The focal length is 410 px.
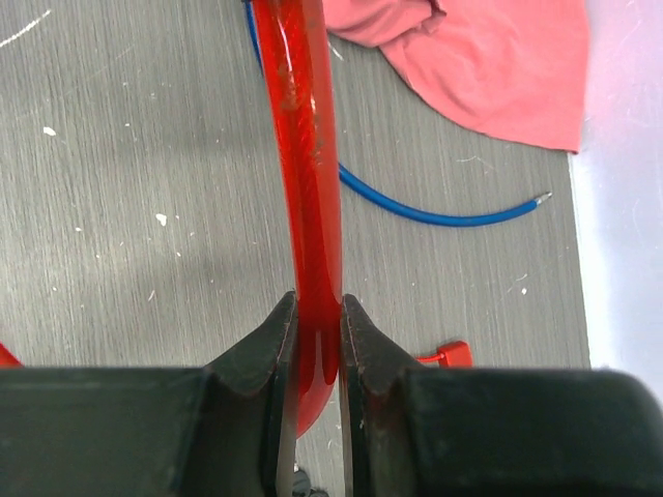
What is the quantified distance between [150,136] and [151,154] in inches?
0.63

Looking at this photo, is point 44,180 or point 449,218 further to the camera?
point 449,218

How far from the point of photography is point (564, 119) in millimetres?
523

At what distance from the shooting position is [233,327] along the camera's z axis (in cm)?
36.6

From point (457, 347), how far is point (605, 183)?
306mm

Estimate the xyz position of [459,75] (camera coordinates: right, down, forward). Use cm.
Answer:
(14.8, -19.8, 44.9)

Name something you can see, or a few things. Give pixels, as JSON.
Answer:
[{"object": "red cable", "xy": [306, 155]}]

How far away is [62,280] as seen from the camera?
317mm

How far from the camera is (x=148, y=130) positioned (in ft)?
1.129

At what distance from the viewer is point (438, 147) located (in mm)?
458

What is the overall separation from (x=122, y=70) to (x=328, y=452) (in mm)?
393

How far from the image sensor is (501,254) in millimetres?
488

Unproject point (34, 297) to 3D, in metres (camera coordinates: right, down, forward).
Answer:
(-0.224, 0.034, 0.309)

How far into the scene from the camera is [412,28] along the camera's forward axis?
42.3 cm

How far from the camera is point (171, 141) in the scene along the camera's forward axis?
0.351 m

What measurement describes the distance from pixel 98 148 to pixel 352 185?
0.744 feet

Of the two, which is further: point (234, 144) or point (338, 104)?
point (338, 104)

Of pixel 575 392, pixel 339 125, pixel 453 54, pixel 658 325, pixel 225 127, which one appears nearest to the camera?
pixel 575 392
